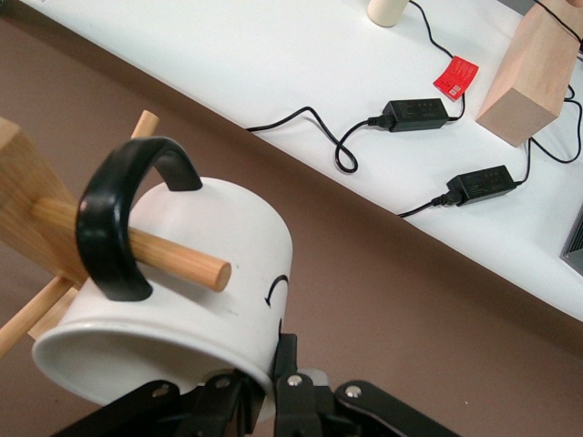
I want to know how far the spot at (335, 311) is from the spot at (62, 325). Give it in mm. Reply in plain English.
A string stretched from the spot at (335, 311) to the spot at (62, 325) would measure 370 millimetres.
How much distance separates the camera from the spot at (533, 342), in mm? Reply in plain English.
The z-distance from the camera to the spot at (533, 342) is 504 millimetres.
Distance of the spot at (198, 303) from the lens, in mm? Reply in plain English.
The z-distance from the camera to the spot at (198, 303) is 126 millimetres.
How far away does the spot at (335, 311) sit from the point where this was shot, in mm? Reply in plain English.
In this image, the depth of the spot at (335, 311) is roughly 451 millimetres.
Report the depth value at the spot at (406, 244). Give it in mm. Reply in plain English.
The camera depth at the spot at (406, 244) is 516 millimetres.
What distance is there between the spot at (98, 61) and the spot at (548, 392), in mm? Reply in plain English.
The distance separating the spot at (98, 61) and the spot at (548, 392) is roughly 789 millimetres.
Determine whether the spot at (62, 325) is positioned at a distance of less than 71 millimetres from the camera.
no
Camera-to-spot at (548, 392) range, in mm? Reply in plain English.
The distance from the camera to the spot at (548, 392) is 481 millimetres.
